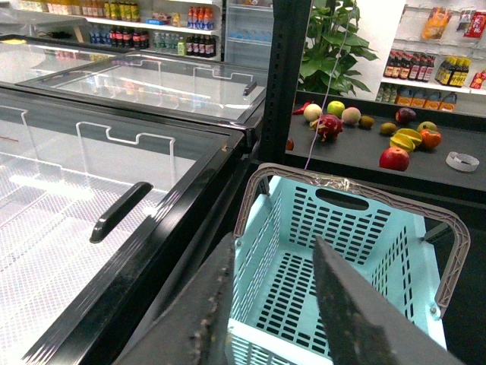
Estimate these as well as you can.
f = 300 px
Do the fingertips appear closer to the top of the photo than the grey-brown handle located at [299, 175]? No.
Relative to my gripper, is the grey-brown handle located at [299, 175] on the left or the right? Going by the photo, right.
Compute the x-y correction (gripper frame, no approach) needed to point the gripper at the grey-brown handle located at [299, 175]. It's 71 mm right and 132 mm down in the gripper's frame.
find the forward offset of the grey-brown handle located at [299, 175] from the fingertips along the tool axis 302 mm forward.
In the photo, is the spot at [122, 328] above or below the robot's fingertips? The spot at [122, 328] appears below the robot's fingertips in the photo.
